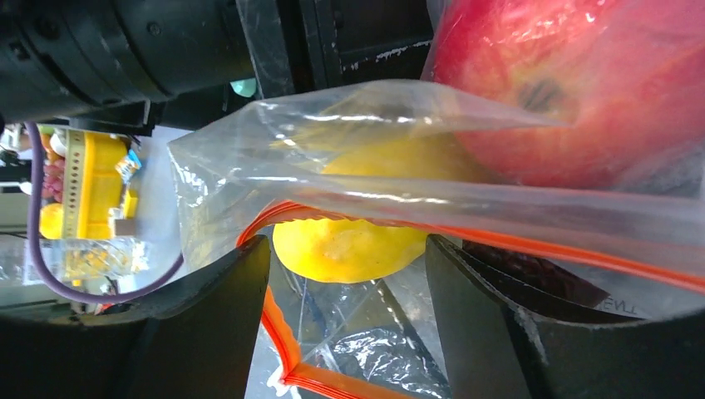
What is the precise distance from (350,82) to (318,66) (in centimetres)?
1.9

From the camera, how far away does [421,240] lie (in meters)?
0.167

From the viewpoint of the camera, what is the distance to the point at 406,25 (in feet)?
0.431

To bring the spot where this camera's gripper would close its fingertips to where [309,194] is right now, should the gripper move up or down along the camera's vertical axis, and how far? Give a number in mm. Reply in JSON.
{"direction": "up", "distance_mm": 19}

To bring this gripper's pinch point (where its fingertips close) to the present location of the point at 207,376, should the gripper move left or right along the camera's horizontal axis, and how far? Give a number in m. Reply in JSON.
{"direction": "left", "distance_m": 0.032}

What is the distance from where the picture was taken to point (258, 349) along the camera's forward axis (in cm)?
30.3

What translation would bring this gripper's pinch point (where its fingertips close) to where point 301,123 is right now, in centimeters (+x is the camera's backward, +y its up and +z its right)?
(4.1, 4.0, -1.3)

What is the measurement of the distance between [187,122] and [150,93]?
23.0 centimetres

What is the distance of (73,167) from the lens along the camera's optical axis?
0.618 meters

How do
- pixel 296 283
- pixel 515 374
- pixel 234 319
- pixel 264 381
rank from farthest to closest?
pixel 264 381, pixel 296 283, pixel 234 319, pixel 515 374

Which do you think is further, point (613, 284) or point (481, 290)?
point (613, 284)

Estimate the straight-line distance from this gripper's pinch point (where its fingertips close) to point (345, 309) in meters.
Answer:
0.096

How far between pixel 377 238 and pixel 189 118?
0.247 metres

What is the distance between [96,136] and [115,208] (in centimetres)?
14.1

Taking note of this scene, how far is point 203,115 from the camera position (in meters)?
0.331

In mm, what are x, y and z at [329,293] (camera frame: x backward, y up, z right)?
(-241, -62, -14)

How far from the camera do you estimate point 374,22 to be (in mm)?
127

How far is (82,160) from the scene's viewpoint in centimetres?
61.6

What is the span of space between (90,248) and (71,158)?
0.187m

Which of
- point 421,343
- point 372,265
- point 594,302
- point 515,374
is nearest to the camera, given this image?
point 515,374

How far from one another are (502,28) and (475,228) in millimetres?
59

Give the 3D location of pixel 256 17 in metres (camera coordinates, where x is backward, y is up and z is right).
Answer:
(-0.096, 0.049, -0.025)

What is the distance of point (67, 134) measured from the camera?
59.5cm

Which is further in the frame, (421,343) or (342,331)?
(342,331)

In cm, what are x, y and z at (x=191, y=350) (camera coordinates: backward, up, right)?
(-7.7, -3.2, -3.4)

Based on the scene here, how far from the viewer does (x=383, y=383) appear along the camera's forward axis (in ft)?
0.674

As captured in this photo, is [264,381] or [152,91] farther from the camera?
[264,381]
